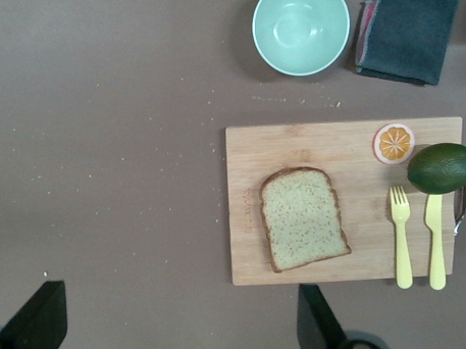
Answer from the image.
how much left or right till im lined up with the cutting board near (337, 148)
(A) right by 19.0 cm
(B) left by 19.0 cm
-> A
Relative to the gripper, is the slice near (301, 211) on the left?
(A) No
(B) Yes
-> A
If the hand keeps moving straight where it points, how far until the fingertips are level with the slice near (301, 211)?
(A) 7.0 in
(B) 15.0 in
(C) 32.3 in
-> B
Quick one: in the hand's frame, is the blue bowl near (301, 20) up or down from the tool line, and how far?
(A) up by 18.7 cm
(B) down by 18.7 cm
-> A
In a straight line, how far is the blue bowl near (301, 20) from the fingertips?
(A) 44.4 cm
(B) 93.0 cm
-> A
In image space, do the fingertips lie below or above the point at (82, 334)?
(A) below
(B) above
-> B
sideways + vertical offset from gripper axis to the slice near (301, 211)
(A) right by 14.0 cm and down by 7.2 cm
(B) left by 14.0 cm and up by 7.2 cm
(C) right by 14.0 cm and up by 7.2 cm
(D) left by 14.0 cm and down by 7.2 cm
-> A
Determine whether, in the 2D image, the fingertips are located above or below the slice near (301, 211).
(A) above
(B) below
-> B
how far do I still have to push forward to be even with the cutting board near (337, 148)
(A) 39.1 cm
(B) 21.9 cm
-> A
